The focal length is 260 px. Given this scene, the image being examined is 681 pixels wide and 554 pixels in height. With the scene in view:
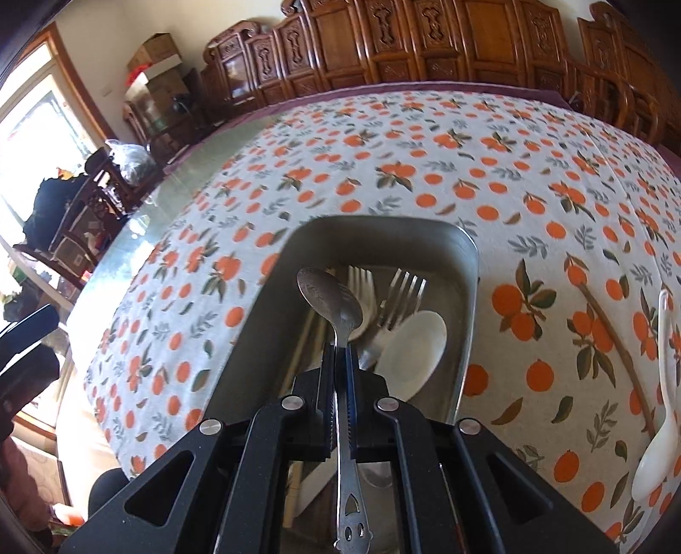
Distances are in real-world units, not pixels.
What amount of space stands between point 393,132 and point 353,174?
0.407ft

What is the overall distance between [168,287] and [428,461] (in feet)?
1.13

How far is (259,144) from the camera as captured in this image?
483 millimetres

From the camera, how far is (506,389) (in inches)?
5.09

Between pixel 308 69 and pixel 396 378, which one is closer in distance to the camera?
pixel 396 378

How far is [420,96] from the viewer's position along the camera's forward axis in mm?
426

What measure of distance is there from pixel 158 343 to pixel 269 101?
153.6 cm

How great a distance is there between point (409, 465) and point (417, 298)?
0.451 feet

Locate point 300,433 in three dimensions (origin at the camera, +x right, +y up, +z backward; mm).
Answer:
(-12, -43, -69)

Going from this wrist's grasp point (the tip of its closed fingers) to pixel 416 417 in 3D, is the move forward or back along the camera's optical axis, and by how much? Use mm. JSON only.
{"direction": "back", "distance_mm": 58}

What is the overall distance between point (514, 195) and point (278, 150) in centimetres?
38.9

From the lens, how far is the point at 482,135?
0.28 meters

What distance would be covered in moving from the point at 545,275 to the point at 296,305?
0.20 metres

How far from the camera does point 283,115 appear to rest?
579mm

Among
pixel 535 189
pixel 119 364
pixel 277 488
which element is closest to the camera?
pixel 277 488

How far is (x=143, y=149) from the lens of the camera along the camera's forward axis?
1216 mm

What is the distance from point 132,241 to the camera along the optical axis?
451 millimetres

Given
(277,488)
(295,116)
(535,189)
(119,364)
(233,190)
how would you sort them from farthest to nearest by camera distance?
(295,116) → (233,190) → (119,364) → (535,189) → (277,488)

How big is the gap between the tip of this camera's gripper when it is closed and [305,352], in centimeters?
6.2

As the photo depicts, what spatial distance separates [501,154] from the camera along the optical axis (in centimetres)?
25.0

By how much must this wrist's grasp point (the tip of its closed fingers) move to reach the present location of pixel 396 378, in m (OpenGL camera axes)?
(0.032, -0.016, -0.014)

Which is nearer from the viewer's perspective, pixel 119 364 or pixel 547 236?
pixel 547 236

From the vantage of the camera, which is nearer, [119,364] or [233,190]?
[119,364]

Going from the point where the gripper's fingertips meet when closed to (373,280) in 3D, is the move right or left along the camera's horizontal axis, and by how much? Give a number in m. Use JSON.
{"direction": "right", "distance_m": 0.025}

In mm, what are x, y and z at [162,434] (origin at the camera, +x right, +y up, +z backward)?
(-165, -138, -175)

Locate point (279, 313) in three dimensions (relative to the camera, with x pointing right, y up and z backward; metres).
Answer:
(-0.040, -0.017, -0.174)

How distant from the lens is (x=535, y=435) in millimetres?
106
